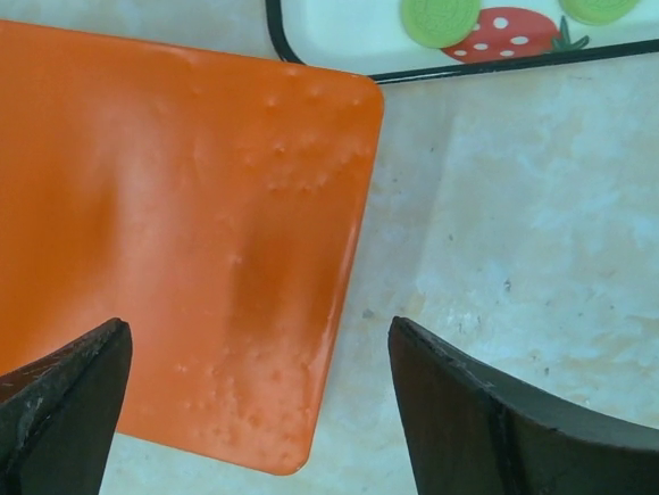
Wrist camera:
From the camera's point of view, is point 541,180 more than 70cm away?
No.
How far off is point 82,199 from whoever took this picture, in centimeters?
About 23.9cm.
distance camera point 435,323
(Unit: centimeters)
About 30.8cm from the camera.
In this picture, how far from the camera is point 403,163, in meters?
Estimated at 0.308m.
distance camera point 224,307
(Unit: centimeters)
About 23.9cm.
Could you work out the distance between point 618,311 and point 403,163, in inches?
The distance is about 6.0in.
